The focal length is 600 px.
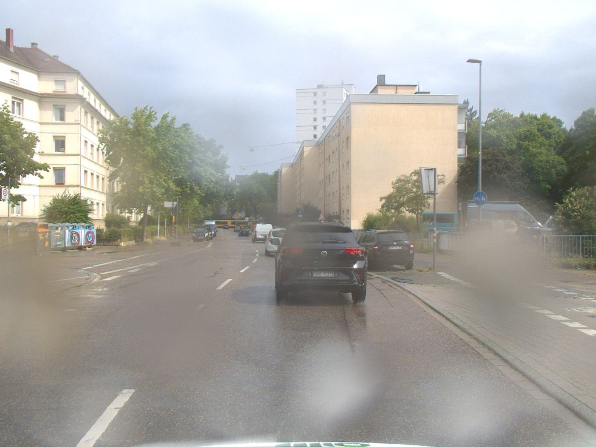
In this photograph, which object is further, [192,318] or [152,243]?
[152,243]

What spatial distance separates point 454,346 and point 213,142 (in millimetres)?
71279

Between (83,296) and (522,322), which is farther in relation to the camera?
(83,296)

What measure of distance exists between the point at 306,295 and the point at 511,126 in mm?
68155

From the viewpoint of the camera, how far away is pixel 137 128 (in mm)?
47318

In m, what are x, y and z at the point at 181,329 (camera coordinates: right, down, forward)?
(-1.66, 1.44, 8.54)

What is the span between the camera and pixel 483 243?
24527mm

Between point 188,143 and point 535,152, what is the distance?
1583 inches

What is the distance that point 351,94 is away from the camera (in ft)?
226

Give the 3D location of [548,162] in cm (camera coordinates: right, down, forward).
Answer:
(2794, -650, 6749)

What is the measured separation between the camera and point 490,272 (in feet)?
64.7

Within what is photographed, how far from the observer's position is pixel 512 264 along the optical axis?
862 inches

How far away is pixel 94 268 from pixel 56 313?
38.6 feet

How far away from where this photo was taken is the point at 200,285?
15.8 metres

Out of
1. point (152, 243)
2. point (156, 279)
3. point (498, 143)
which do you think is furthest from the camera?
point (498, 143)

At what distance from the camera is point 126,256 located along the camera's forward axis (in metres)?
29.3

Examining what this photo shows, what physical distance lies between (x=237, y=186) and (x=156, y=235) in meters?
17.2

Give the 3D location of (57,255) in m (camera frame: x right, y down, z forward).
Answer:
(-13.17, 1.68, 32.81)

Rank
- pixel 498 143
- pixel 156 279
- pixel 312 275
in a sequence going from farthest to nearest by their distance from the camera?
pixel 498 143 → pixel 156 279 → pixel 312 275

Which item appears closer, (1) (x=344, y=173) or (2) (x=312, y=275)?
(2) (x=312, y=275)

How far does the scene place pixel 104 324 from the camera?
9.18 metres

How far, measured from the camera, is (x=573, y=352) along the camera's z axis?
268 inches

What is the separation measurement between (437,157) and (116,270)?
54479mm
